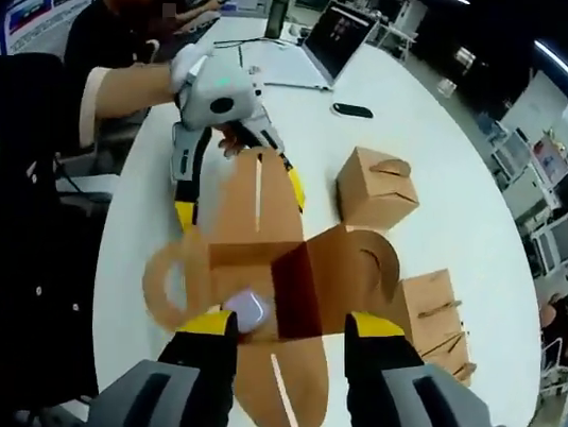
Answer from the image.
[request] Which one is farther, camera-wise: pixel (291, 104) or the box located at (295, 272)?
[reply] Pixel (291, 104).
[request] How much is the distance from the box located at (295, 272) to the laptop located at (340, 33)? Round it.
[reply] 66 centimeters.
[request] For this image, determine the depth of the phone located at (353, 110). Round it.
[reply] 50 centimeters.
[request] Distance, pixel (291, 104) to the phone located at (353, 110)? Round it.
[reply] 16 centimeters.
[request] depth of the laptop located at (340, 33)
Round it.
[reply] 49 centimeters.
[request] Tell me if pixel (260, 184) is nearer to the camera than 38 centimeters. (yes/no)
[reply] Yes.
